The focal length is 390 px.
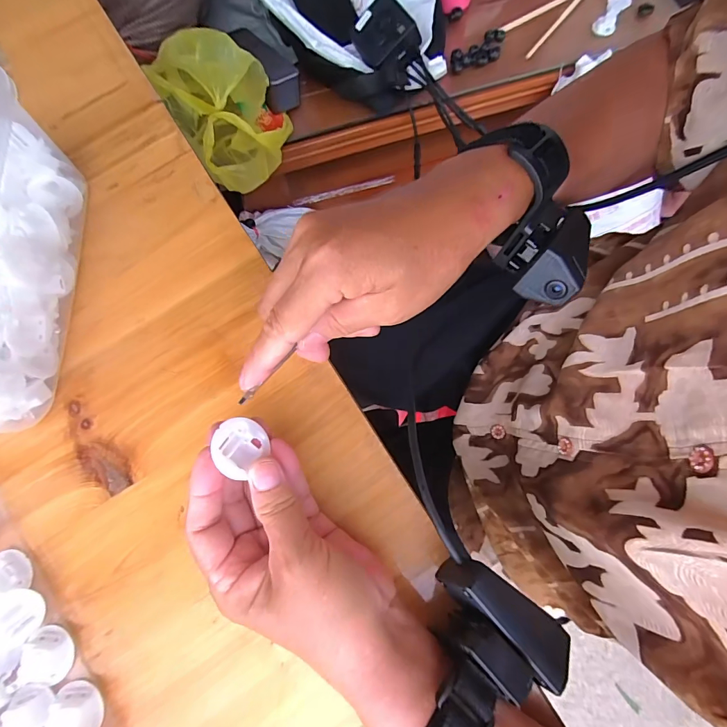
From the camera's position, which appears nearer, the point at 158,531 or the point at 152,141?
the point at 158,531

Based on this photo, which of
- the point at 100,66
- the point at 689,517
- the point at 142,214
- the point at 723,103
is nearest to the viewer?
the point at 689,517

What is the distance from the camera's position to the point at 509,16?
24.13 inches

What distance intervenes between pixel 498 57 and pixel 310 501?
700 mm

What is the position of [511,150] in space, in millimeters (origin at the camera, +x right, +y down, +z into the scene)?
(75, -108, 198)

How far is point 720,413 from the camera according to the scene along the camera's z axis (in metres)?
0.180

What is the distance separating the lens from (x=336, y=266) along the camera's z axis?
17.2 centimetres

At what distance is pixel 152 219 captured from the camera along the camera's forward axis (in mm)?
315

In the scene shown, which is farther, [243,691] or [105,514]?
[105,514]

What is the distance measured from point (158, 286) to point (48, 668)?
25.0 cm

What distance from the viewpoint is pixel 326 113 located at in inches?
23.17

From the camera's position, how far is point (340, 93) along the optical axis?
57.8 cm

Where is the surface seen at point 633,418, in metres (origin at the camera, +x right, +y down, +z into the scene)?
(0.164, 0.033, 0.237)

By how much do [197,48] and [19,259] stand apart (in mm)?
403

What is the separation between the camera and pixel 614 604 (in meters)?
0.224

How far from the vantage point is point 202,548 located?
7.91 inches

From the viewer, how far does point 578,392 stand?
0.855ft

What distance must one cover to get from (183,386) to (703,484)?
306 mm

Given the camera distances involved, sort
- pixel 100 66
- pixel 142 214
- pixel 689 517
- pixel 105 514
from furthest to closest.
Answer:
pixel 100 66 → pixel 142 214 → pixel 105 514 → pixel 689 517

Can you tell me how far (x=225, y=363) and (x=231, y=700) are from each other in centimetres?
20.8

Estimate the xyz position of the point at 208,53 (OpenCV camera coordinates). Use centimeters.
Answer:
(-19.6, -39.3, 49.4)

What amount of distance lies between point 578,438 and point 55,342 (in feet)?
1.230

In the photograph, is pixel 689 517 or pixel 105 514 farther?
pixel 105 514
